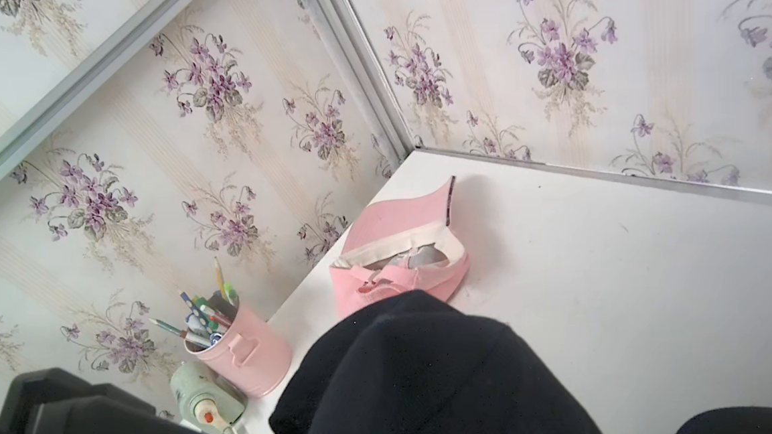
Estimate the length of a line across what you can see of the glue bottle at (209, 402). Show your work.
True size ≈ 10.2 cm
Opposite edges: (173, 375), (235, 422)
Apparent size = √((235 − 173)² + (422 − 375)²) = 78 px
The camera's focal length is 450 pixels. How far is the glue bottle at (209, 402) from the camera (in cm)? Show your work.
Depth = focal length × true size / apparent size = 450 × 10.2 / 78 = 58.8 cm
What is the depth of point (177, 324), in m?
0.72
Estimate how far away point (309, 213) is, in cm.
79.7
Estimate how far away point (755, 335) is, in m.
0.36
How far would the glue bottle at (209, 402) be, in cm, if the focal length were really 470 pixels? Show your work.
Depth = focal length × true size / apparent size = 470 × 10.2 / 78 = 61.5 cm
